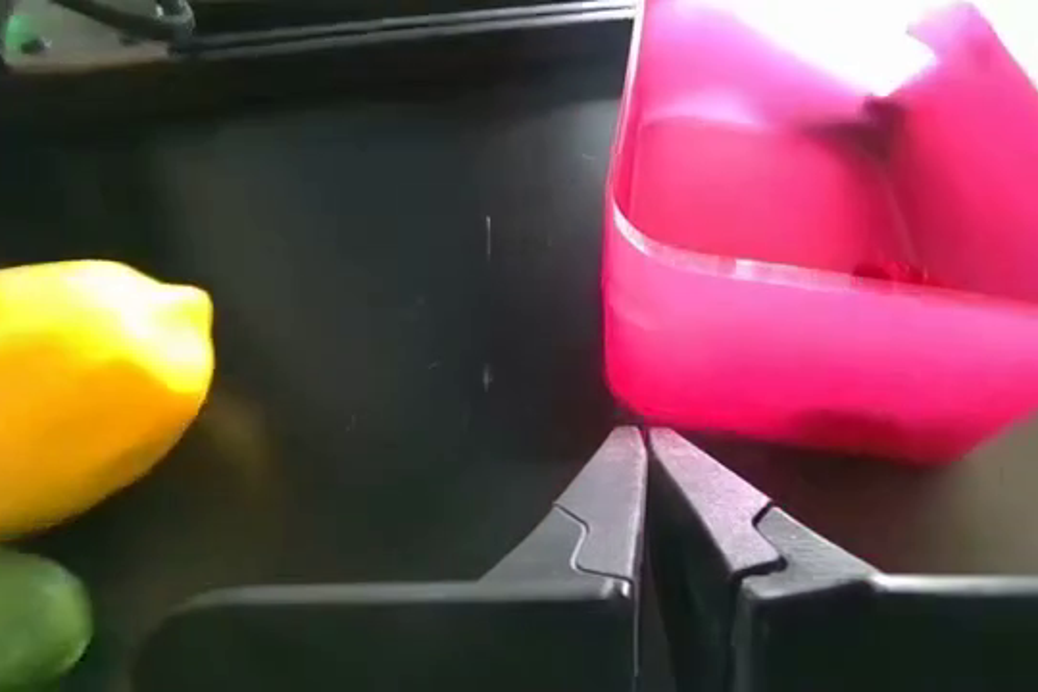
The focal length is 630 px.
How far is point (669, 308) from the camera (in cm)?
12.9
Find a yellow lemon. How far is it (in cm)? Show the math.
Position in the image: (89, 335)
Opposite edges: (90, 260), (90, 506)
Apparent size = 506 - 260 = 246 px
True size ≈ 5.3 cm
Depth = focal length × true size / apparent size = 630 × 5.3 / 246 = 13.6 cm
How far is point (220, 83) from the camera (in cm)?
25.0
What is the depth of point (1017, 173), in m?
0.18
